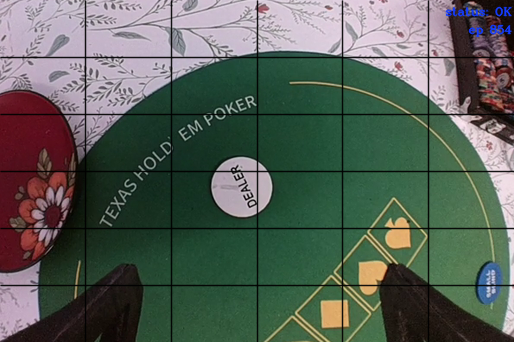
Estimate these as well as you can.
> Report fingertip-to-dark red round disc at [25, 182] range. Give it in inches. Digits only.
8.6
